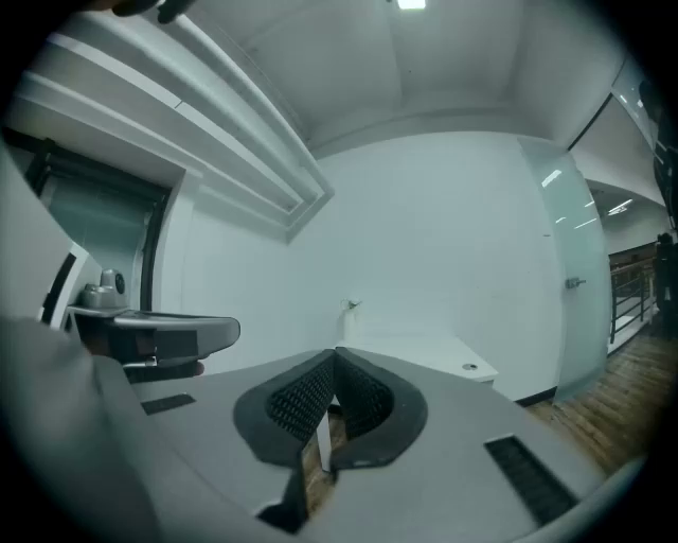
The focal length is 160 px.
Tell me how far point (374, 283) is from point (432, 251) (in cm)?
49.5

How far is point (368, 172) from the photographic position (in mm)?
1331

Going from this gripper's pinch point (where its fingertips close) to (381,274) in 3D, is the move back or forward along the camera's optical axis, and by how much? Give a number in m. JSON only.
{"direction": "forward", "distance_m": 1.081}

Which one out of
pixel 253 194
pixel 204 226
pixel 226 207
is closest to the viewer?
pixel 204 226

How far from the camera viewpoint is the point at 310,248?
143.6cm

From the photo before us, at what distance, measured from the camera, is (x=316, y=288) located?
136.5 centimetres

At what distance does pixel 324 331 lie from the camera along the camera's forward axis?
128.4cm

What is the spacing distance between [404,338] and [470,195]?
1228 millimetres

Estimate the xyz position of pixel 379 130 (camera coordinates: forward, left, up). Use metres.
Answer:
(1.405, -0.443, 1.504)

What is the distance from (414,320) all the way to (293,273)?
43.30 inches

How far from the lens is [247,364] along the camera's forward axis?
3.103ft

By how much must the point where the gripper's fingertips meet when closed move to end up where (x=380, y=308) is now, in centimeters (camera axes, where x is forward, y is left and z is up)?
(104.9, -31.8, -24.2)

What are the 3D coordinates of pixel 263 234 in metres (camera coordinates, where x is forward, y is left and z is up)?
(1.277, 0.648, 0.288)

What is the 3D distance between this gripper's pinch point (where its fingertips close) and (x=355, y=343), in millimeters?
1035

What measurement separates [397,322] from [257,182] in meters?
1.582

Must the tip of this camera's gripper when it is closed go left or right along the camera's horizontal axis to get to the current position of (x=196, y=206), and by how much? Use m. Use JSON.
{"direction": "left", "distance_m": 0.880}

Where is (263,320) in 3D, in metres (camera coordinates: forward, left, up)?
(1.153, 0.594, -0.409)

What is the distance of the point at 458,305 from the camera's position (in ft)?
3.156

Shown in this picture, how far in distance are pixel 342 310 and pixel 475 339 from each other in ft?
3.359

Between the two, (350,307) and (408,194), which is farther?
(408,194)

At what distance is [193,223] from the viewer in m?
0.749

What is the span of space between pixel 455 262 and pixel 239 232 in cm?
158.8

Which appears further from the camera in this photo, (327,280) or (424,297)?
(327,280)

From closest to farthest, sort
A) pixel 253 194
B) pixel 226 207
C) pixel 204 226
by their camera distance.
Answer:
pixel 204 226
pixel 226 207
pixel 253 194

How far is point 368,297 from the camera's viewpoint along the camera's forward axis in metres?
1.200

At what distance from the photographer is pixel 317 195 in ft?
4.862

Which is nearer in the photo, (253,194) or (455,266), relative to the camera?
(455,266)
